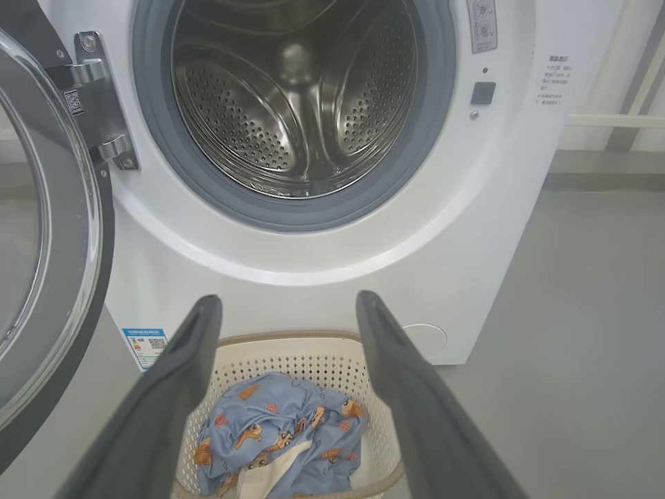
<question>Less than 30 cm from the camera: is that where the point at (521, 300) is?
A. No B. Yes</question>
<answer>A</answer>
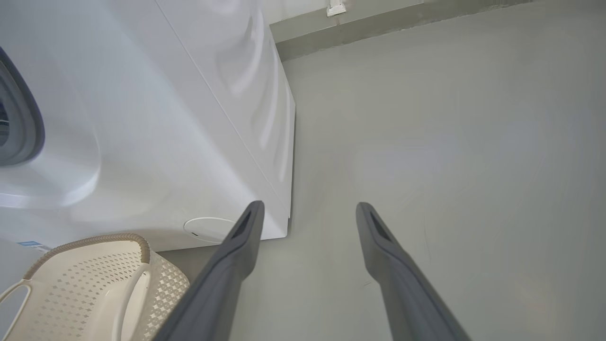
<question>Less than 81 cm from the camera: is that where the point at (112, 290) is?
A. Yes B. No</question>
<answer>A</answer>
